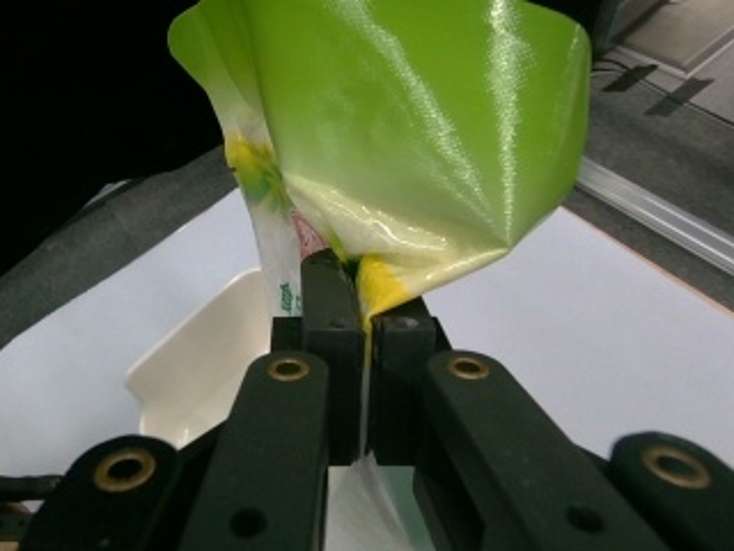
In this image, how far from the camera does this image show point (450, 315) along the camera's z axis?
41.2 centimetres

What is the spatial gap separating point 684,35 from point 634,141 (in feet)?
1.41

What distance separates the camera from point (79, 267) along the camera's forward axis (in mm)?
1301

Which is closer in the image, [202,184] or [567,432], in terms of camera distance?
[567,432]

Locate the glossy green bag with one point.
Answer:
[409,127]

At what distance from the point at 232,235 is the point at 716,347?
1.327ft

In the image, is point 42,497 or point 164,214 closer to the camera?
point 42,497

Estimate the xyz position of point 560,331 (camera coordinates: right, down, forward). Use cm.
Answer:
(14.7, 4.3, 39.6)

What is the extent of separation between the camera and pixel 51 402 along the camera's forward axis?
1.307ft

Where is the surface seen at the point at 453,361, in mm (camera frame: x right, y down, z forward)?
(13, 13, 76)

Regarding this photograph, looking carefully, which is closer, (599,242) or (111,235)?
(599,242)

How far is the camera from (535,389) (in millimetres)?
373

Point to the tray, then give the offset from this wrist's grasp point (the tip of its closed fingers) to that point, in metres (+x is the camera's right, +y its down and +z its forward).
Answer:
[205,370], offset (-0.116, 0.063, 0.240)

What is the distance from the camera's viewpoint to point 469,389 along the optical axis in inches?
2.75

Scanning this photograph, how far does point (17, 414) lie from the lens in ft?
1.30

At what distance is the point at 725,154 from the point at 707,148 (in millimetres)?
43

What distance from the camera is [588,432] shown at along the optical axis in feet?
1.16

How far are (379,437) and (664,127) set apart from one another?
1.59m

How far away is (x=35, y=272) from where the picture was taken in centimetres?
130.7
